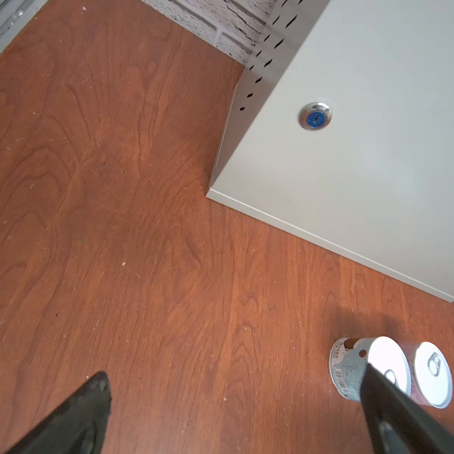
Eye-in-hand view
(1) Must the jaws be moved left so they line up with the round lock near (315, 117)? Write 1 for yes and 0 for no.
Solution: 0
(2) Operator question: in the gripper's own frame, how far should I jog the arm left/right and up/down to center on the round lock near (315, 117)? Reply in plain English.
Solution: Move the gripper 7.0 centimeters to the right and 7.5 centimeters up.
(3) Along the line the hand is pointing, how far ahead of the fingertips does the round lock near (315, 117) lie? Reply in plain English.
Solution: 17.5 centimeters.
